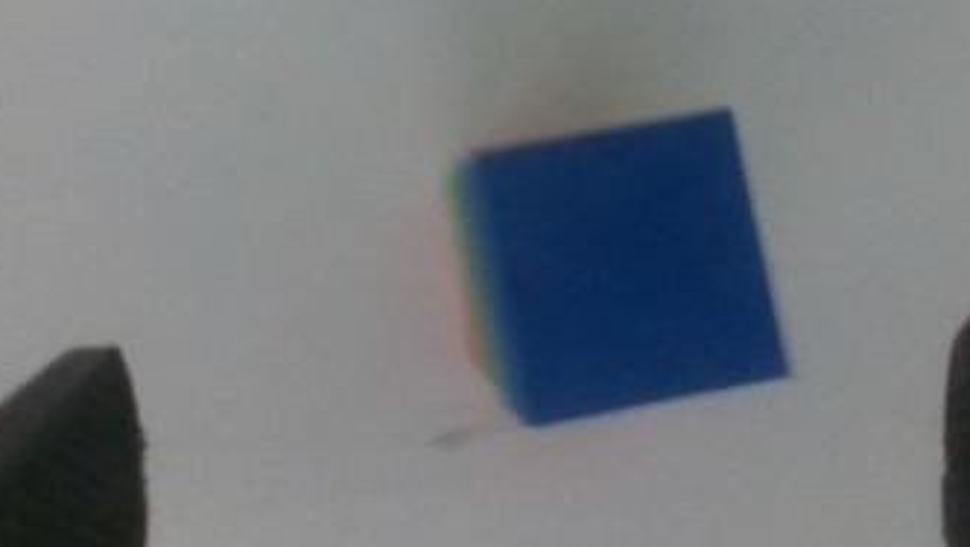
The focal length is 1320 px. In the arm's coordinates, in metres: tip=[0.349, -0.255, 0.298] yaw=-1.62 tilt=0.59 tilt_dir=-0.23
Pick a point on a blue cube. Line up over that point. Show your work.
Blue cube: at (623, 311)
Going straight down, the gripper lands at: (440, 386)
Error right in the image ≈ 0.032 m
Error up in the image ≈ 0.015 m
Image right, in the arm's axes = (cos(yaw), sin(yaw)) = (cos(-1.62), sin(-1.62)) = (-0.049, -0.999)
Image up, in the arm's axes = (-sin(yaw), cos(yaw)) = (0.999, -0.049)
Move = error right × image right + error up × image up = 0.032 × (-0.049, -0.999) + 0.015 × (0.999, -0.049) = (0.013, -0.033) m
Goal = tip + move = (0.349, -0.255) + (0.013, -0.033) = (0.362, -0.288) m
Distance to move = √(0.013² + (-0.033)²) = 0.035 m
Already lined up (within 0.02 m)? 0.035 ≥ 0.02, so no
